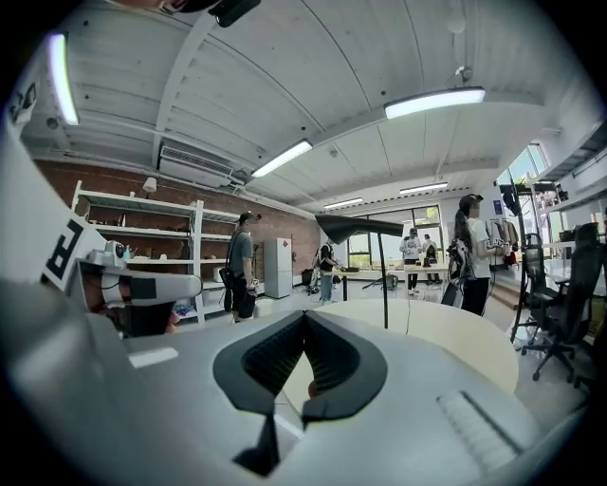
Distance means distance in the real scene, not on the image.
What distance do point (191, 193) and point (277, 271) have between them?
231.0cm

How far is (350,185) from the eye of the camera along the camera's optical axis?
321.5 centimetres

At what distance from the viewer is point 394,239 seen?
4062 mm

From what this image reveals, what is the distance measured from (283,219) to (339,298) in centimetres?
252.8

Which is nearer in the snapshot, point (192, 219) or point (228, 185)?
point (192, 219)

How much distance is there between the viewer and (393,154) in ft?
6.570

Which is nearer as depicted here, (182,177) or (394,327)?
(394,327)

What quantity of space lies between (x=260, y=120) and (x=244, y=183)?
148.9 centimetres

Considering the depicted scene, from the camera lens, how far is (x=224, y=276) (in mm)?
1339

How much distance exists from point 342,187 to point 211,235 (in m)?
3.008

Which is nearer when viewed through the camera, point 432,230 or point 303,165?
point 303,165

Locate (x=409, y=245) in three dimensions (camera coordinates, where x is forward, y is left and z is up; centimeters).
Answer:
(281.5, -229.8, -7.4)

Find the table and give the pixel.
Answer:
(456, 332)

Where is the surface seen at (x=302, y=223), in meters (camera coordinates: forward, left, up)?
(4.630, 0.147, 0.605)

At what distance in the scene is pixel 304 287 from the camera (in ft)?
12.951

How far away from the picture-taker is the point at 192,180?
2071 mm

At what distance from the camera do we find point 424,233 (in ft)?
11.921

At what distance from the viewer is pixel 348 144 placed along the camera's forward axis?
1.913 metres
